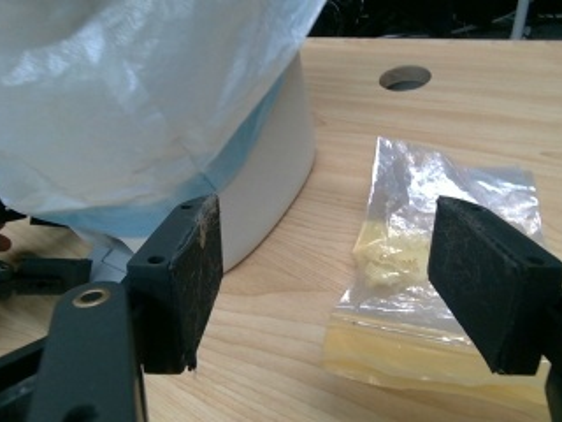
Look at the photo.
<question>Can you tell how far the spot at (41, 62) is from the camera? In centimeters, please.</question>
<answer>13.3 cm or so.</answer>
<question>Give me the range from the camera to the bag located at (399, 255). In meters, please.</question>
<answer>I'd estimate 0.219 m.</answer>
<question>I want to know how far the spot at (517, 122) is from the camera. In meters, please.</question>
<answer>0.287 m from the camera.</answer>
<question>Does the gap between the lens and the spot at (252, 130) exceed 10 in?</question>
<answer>No</answer>
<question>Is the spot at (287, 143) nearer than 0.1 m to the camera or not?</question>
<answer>No</answer>
